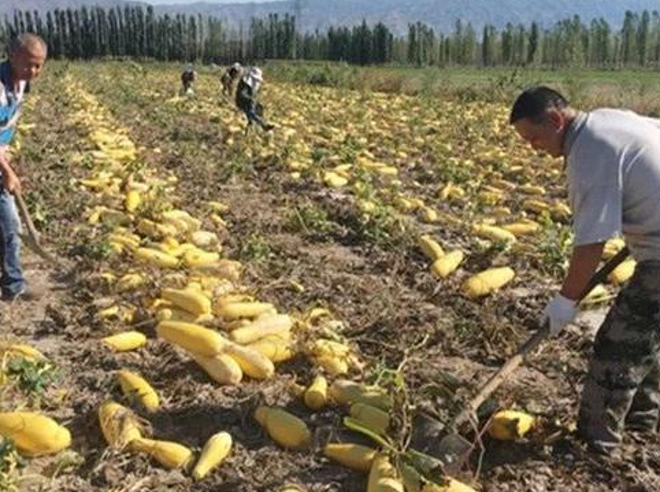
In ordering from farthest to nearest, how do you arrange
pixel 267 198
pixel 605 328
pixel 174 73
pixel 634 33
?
pixel 634 33 → pixel 174 73 → pixel 267 198 → pixel 605 328

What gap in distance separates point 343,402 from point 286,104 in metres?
17.8

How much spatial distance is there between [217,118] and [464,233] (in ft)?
33.5

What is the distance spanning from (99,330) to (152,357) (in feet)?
1.87

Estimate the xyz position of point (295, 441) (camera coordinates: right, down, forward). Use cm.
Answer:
(-17, 96, 383)

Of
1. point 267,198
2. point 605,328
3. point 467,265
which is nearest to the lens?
point 605,328

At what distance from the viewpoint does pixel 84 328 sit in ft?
17.2

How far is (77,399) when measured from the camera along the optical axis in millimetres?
4233

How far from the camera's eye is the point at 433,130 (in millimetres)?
15736

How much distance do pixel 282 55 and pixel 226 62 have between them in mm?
4529

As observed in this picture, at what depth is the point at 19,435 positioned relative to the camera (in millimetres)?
3665

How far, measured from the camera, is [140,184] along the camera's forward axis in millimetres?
8892

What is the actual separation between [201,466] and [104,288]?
2.49 meters

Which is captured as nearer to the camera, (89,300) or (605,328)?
(605,328)

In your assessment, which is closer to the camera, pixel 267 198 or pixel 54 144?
pixel 267 198

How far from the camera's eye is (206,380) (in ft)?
14.9

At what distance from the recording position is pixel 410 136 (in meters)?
15.2

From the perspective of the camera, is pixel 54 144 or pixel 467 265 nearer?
pixel 467 265

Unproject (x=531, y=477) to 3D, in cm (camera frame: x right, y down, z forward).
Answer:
(93, 106, 362)

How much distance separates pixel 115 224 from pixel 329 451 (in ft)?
13.4

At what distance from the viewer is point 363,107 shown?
2088 cm

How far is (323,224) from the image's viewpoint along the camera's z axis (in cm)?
778

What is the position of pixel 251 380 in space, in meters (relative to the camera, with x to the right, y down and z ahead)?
(-0.46, 0.78, 4.55)
